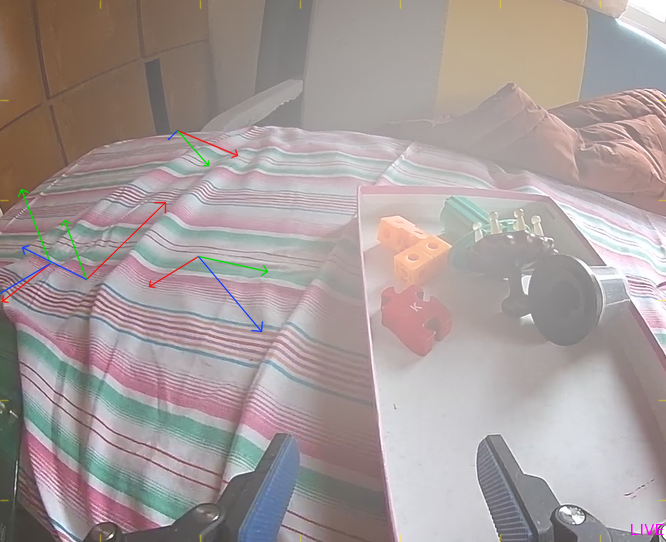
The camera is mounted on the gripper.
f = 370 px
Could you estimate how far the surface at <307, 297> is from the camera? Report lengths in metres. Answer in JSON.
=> {"estimate_m": 0.238}
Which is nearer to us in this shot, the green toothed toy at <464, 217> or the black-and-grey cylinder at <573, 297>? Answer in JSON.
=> {"estimate": "black-and-grey cylinder"}
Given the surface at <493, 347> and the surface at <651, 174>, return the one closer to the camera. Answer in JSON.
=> {"estimate": "surface at <493, 347>"}
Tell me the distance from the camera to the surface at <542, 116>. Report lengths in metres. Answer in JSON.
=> {"estimate_m": 0.377}
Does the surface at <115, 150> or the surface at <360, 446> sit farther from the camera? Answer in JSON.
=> {"estimate": "surface at <115, 150>"}
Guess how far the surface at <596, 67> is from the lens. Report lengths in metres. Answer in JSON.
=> {"estimate_m": 0.675}
